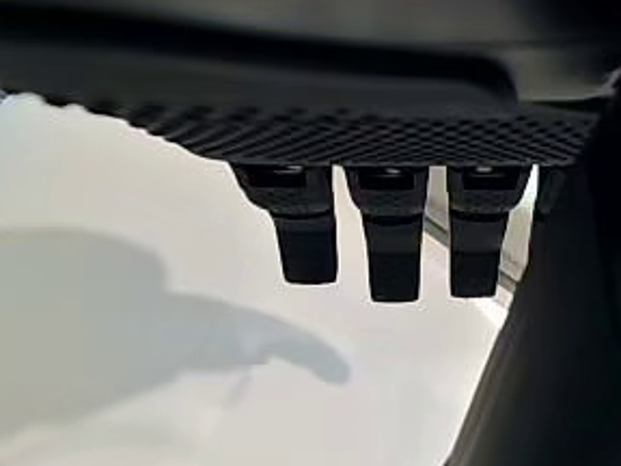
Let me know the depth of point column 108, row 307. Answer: 23.9 cm
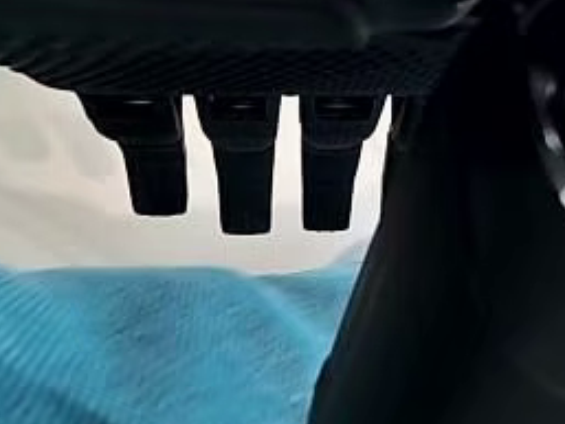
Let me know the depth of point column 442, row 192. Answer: 6.8 cm
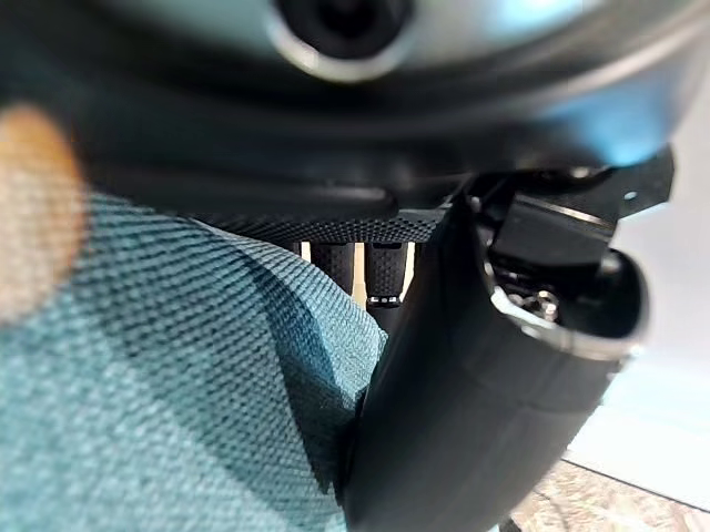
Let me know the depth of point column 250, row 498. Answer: 7.1 cm
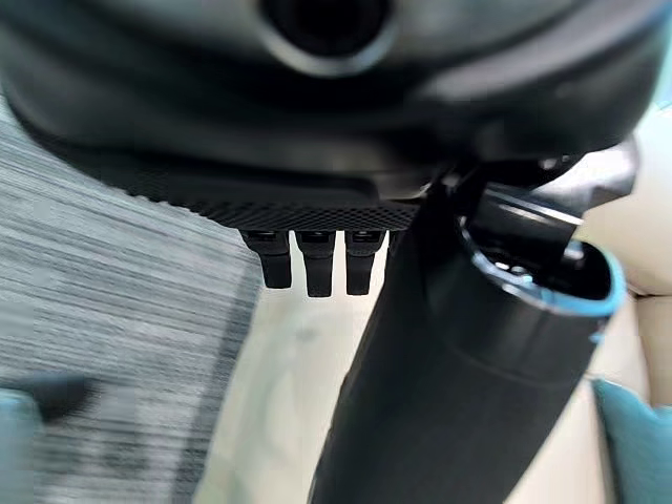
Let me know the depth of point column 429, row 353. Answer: 7.2 cm
